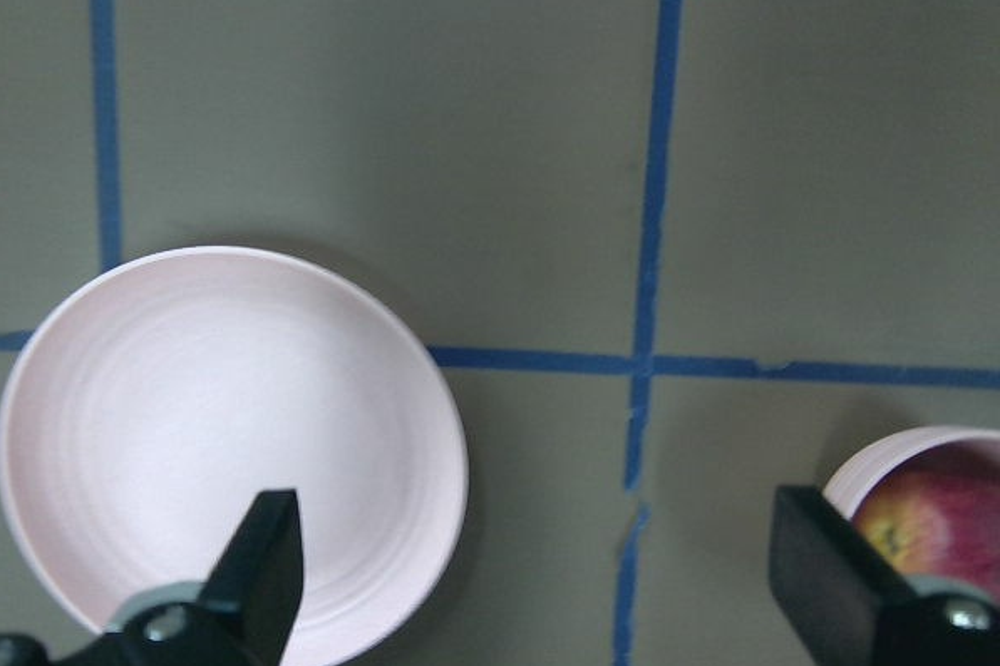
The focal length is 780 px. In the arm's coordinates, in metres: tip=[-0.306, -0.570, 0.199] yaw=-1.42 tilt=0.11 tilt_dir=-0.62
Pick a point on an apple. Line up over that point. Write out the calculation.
Apple: at (930, 516)
Where the gripper would land: (479, 352)
Error right in the picture ~ 0.188 m
Error up in the picture ~ -0.066 m
Picture right, in the arm's axes = (cos(yaw), sin(yaw)) = (cos(-1.42), sin(-1.42)) = (0.150, -0.989)
Picture up, in the arm's axes = (-sin(yaw), cos(yaw)) = (0.989, 0.150)
Move = error right * picture right + error up * picture up = 0.188 * (0.150, -0.989) + (-0.066) * (0.989, 0.150) = (-0.037, -0.196) m
Goal = tip + move = (-0.306, -0.570) + (-0.037, -0.196) = (-0.343, -0.766) m
Length of the move = sqrt((-0.037)**2 + (-0.196)**2) = 0.199 m
Already lined up (within 0.02 m)? 0.199 >= 0.02, so no
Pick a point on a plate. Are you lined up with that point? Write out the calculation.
Plate: at (208, 377)
Where the gripper would land: (479, 352)
Error right in the picture ~ -0.123 m
Error up in the picture ~ -0.008 m
Picture right, in the arm's axes = (cos(yaw), sin(yaw)) = (cos(-1.42), sin(-1.42)) = (0.150, -0.989)
Picture up, in the arm's axes = (-sin(yaw), cos(yaw)) = (0.989, 0.150)
Move = error right * picture right + error up * picture up = -0.123 * (0.150, -0.989) + (-0.008) * (0.989, 0.150) = (-0.026, 0.120) m
Goal = tip + move = (-0.306, -0.570) + (-0.026, 0.120) = (-0.332, -0.450) m
Length of the move = sqrt((-0.026)**2 + 0.120**2) = 0.123 m
Lined up (within 0.02 m)? 0.123 >= 0.02, so no
